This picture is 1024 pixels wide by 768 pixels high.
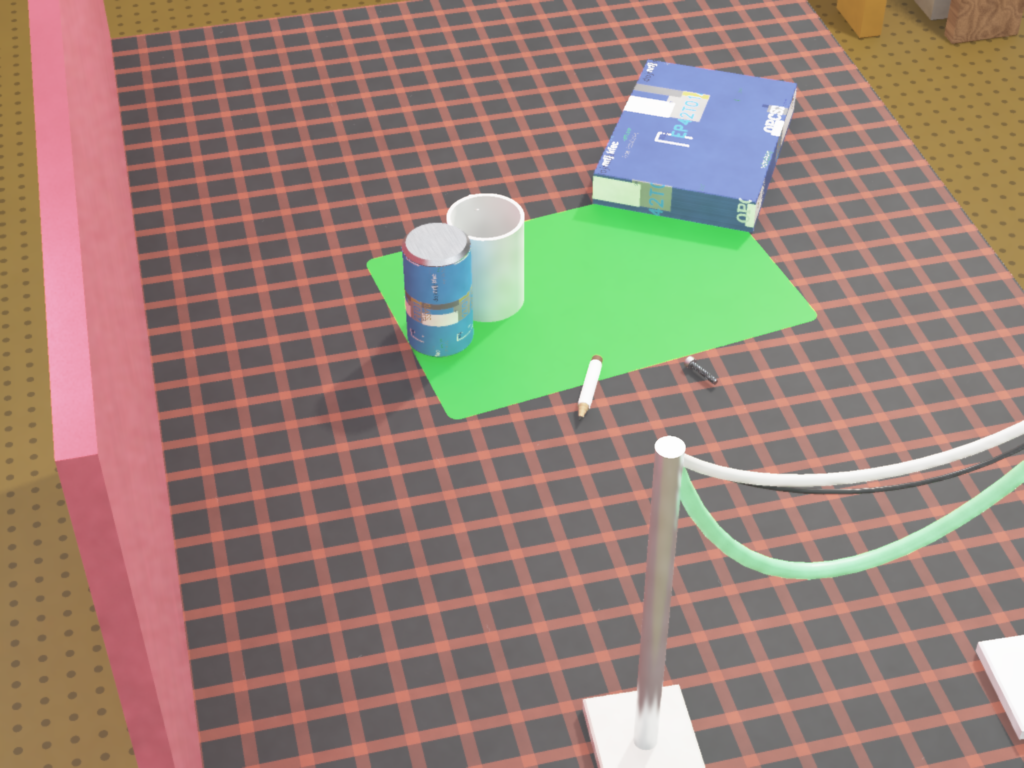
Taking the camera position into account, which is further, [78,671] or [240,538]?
[78,671]

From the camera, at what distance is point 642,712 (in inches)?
48.91

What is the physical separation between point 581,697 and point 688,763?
109 mm

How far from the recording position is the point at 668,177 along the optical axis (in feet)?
5.85

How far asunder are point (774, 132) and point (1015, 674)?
74.0cm

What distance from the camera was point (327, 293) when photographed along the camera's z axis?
1.71 m

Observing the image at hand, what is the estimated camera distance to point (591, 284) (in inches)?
67.50

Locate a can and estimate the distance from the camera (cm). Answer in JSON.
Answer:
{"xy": [438, 289], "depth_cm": 156.8}

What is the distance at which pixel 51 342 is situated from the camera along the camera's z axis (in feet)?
2.77

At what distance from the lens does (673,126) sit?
1854mm

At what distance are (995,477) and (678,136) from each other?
1.817 feet

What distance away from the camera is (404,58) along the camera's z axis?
2042 millimetres

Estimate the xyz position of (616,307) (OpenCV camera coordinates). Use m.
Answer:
(0.107, -0.078, 1.687)

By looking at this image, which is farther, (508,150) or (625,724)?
(508,150)

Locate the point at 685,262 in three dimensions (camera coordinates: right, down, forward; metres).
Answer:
(0.183, -0.128, 1.741)

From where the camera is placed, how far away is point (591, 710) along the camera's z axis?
1.30m

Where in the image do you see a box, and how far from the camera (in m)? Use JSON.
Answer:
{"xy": [696, 145], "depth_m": 1.827}

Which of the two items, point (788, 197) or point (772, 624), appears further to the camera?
point (788, 197)

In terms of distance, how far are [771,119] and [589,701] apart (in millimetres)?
816
